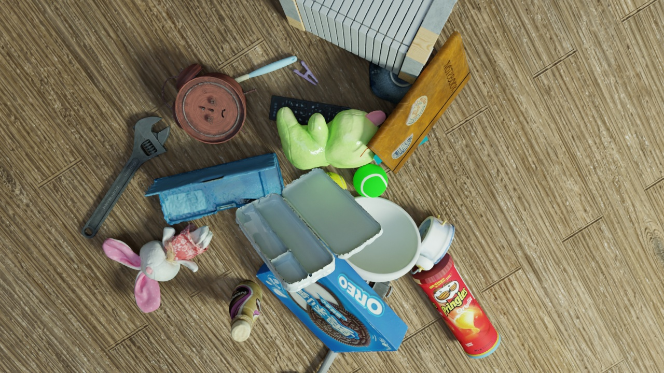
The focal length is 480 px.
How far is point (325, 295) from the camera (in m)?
0.853
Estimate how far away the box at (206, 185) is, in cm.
85.7
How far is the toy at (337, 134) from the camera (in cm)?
84.3
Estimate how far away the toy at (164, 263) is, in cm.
88.7
